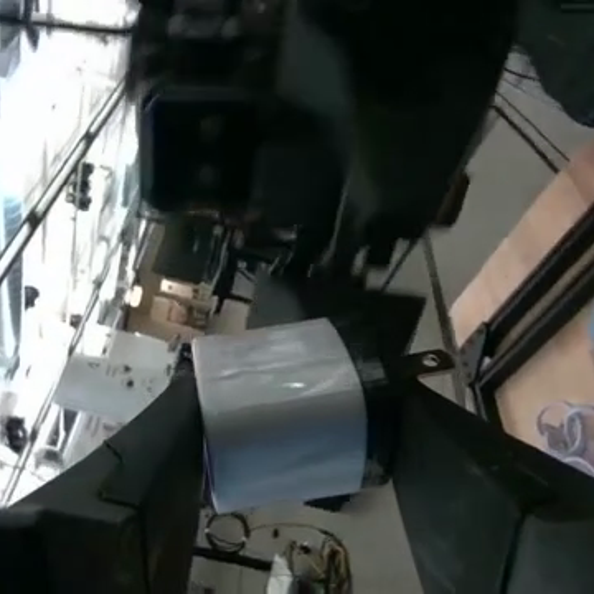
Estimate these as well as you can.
The white charger block at x=279, y=385 width, in cm?

Something like 2.7 centimetres.

